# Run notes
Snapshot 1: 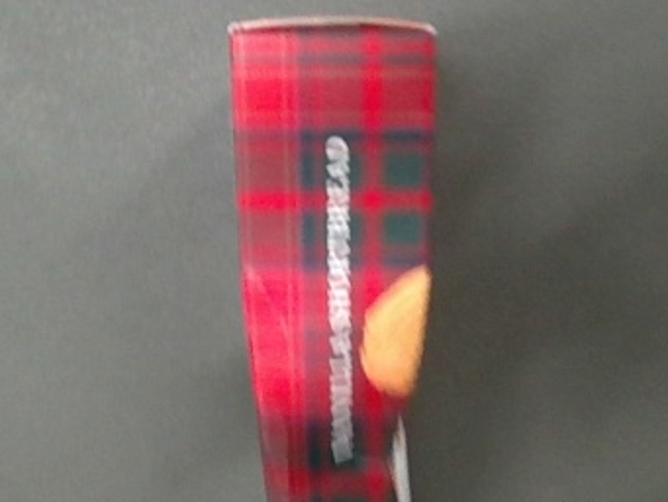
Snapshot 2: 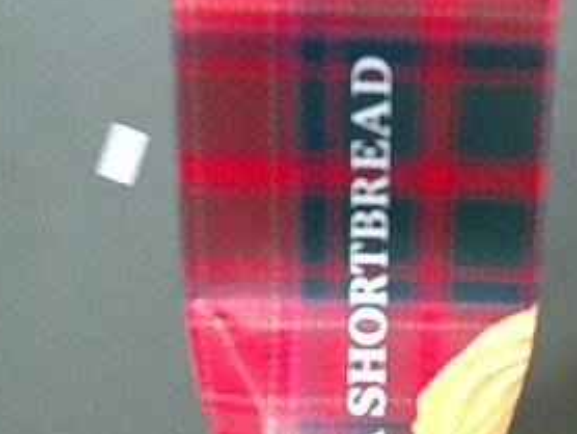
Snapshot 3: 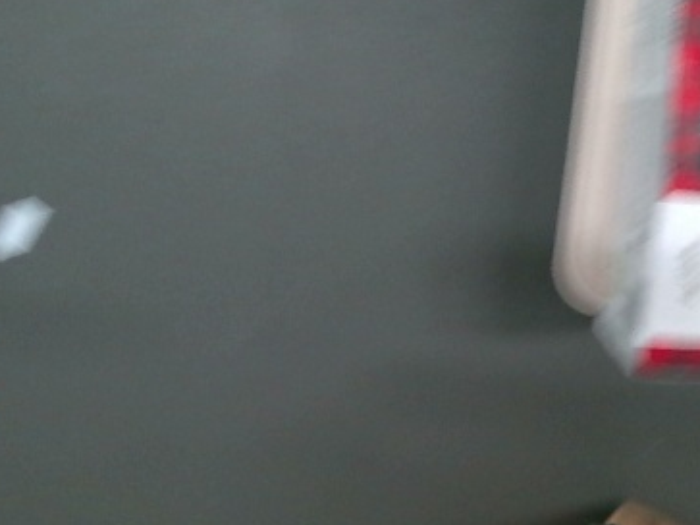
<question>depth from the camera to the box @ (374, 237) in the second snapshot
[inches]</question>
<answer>3.2</answer>
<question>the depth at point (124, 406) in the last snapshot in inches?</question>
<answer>20.9</answer>
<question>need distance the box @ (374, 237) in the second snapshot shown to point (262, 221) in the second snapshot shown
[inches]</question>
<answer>0.4</answer>
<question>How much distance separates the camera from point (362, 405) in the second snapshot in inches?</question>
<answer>3.3</answer>
